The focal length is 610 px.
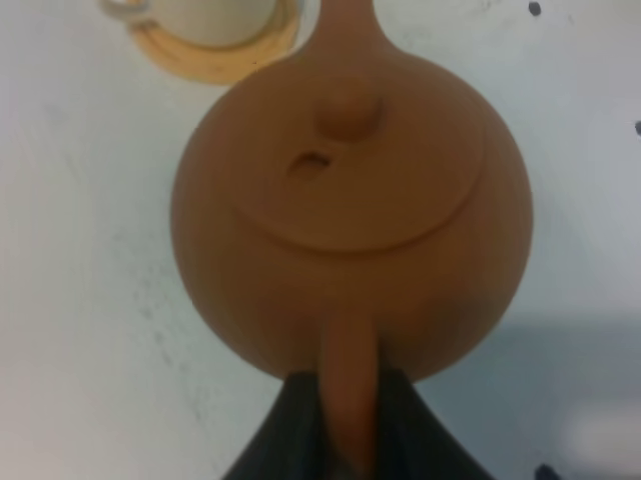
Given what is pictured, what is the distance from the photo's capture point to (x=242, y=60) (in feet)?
0.859

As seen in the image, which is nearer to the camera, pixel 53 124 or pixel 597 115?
pixel 53 124

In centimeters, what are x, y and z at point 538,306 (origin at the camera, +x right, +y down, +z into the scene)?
(8.6, 2.6, 24.6)

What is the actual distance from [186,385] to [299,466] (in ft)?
0.467

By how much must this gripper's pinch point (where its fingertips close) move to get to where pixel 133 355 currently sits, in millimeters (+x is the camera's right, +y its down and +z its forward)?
(-70, 11, 98)

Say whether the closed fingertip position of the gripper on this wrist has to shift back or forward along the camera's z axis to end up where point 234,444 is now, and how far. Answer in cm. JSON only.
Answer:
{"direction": "forward", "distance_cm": 9.1}

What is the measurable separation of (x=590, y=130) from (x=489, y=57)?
0.057 meters

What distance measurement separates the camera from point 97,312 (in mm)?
222

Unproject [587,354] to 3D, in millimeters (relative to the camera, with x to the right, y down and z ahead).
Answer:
(104, 44, 241)

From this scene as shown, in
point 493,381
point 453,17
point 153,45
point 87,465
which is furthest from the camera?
point 453,17

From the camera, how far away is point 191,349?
221mm

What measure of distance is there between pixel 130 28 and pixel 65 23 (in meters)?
0.028

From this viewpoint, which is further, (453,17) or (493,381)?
(453,17)

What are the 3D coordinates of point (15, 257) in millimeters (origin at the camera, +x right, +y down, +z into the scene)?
(-112, 6, 224)

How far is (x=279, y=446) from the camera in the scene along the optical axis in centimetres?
8.8

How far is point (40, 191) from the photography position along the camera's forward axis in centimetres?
23.4

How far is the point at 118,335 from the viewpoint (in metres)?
0.220

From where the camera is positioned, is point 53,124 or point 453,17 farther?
point 453,17

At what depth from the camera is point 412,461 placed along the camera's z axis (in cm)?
8.3

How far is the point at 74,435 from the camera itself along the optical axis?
0.207 metres

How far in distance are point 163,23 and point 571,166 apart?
185 millimetres

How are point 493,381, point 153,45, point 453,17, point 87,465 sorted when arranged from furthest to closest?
point 453,17 > point 153,45 > point 493,381 > point 87,465

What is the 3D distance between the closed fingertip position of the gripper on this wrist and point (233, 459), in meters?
0.105

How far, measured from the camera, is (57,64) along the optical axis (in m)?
0.254

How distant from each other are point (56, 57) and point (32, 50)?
1.0 cm

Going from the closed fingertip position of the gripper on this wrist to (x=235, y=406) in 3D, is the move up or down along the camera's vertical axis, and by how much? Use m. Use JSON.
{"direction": "down", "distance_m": 0.028}

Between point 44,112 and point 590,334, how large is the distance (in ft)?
0.769
